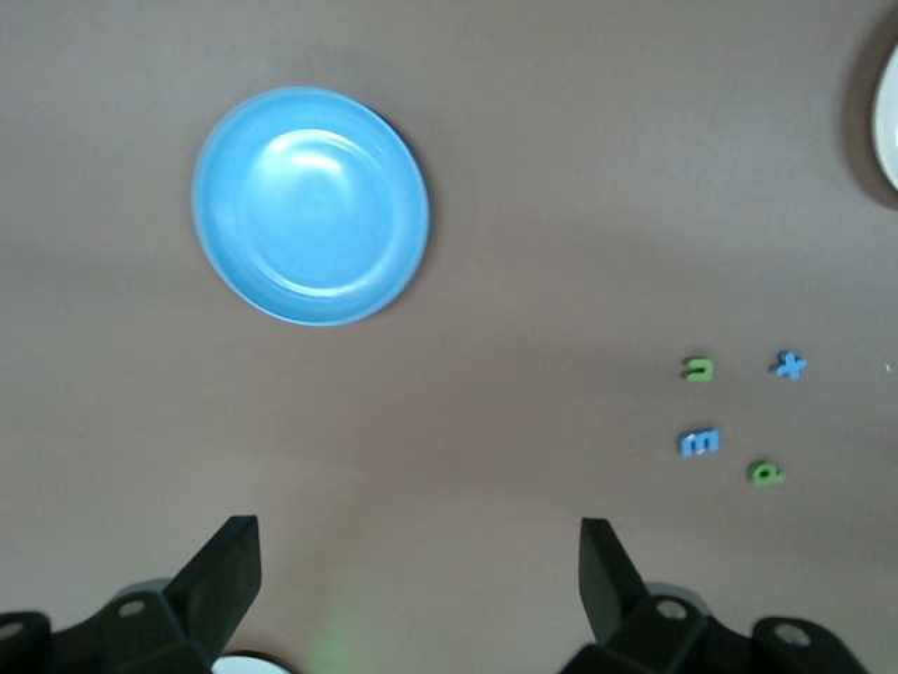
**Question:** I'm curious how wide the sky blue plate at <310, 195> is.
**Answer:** About 20.0 cm.

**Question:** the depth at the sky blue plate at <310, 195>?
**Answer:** About 48.2 cm.

